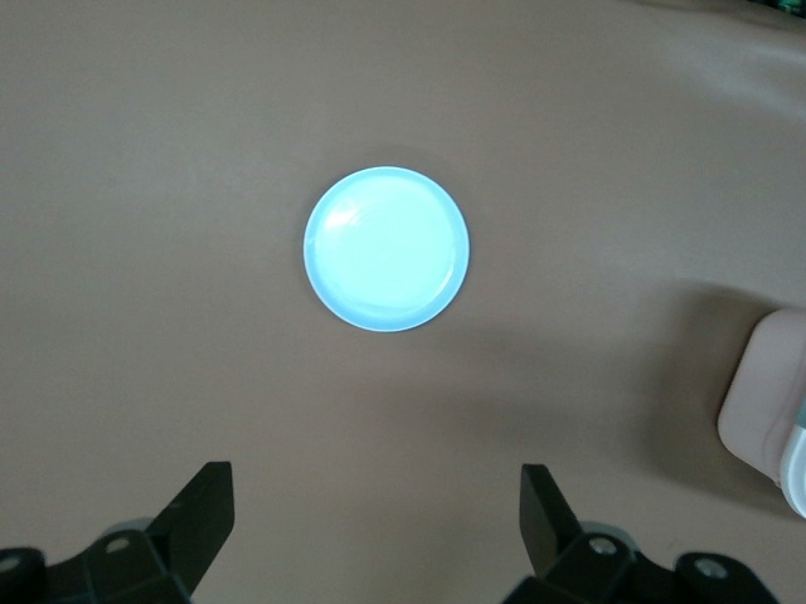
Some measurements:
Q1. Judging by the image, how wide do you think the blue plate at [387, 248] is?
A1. Around 0.189 m.

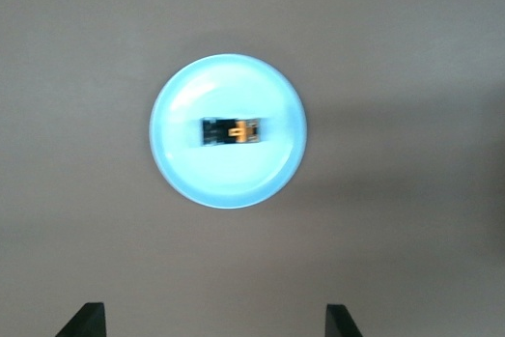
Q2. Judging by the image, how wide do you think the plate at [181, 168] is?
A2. Around 0.191 m.

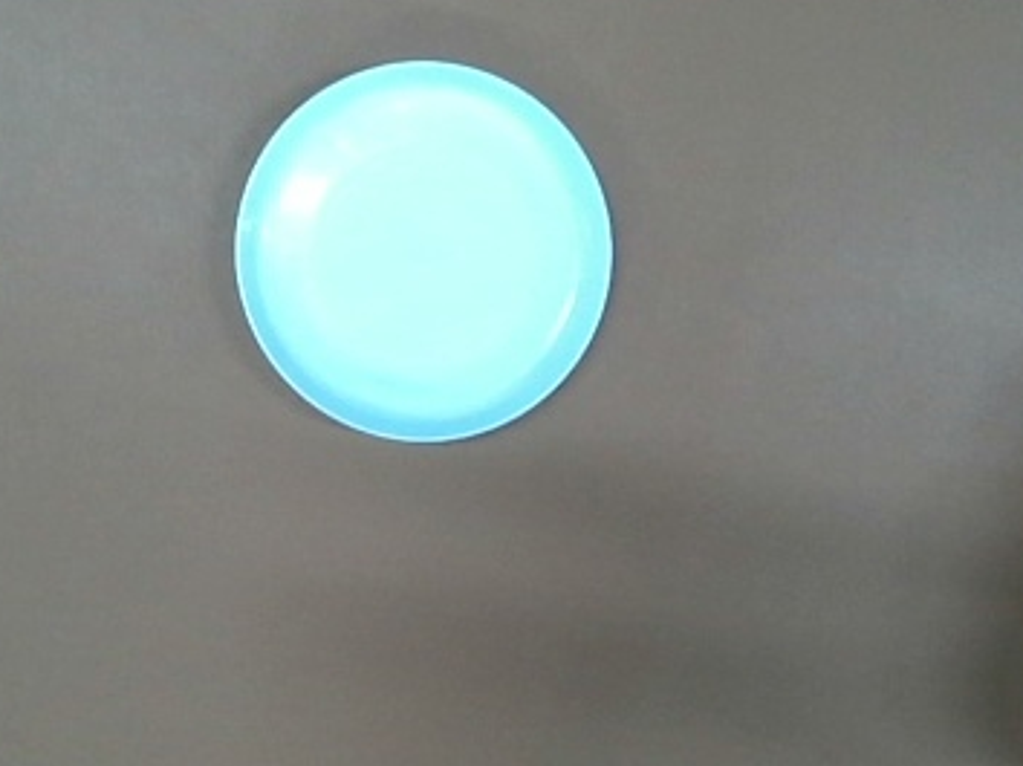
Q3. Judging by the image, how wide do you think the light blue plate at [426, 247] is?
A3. Around 0.188 m.

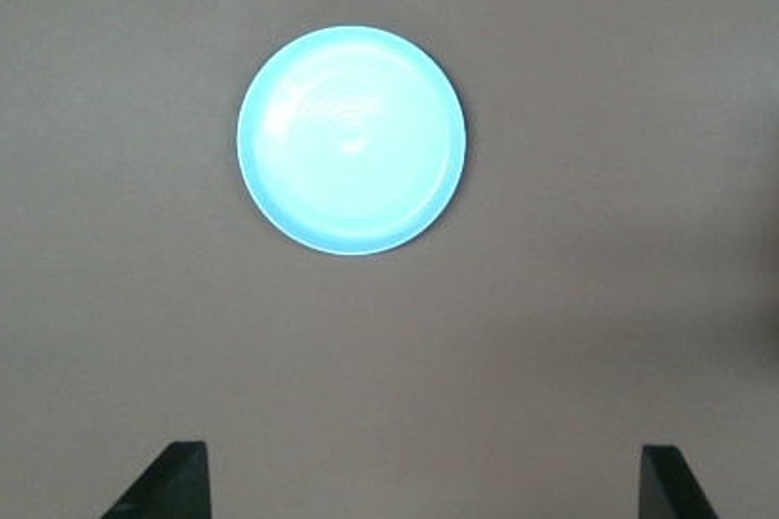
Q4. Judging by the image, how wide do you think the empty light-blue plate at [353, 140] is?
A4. Around 0.188 m.

